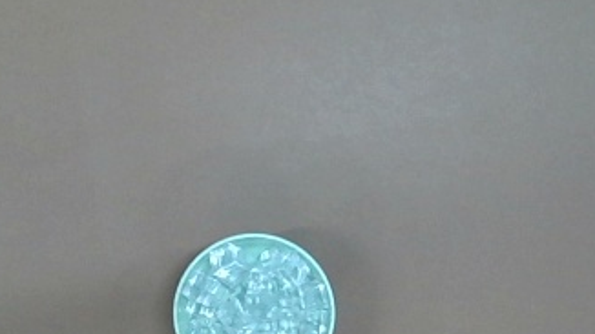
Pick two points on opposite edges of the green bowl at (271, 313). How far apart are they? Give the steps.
Real size ~ 13.5 cm
Edge pixels: (174, 313), (334, 313)
Size in pixels = 334 - 174 = 160 px
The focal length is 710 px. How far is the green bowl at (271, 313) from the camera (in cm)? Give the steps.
Distance from the camera = focal length * real size / size in pixels = 710 * 13.5 / 160 = 59.9 cm
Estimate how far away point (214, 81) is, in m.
0.62
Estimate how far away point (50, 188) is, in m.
0.62
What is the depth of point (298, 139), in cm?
62.5
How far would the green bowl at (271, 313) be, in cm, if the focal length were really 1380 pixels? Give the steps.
Distance from the camera = focal length * real size / size in pixels = 1380 * 13.5 / 160 = 116.4 cm
